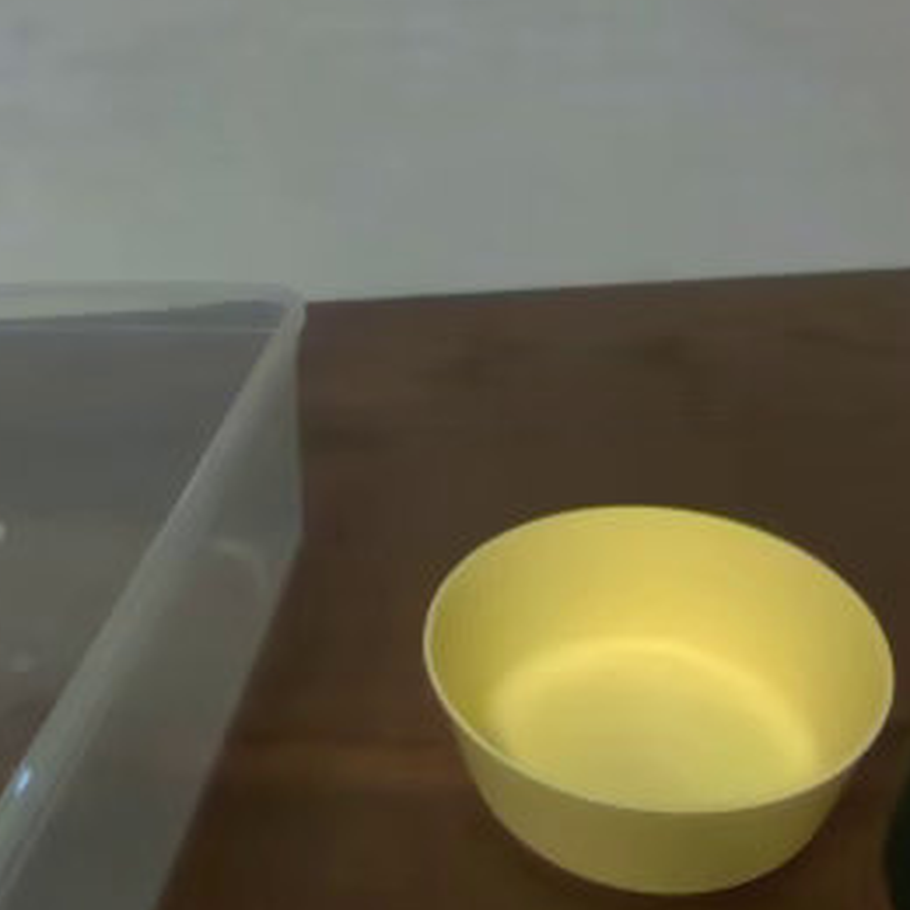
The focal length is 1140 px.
1. Measure the width of the yellow bowl at [659, 652] from the image. [cm]
My estimate is 11.8 centimeters.
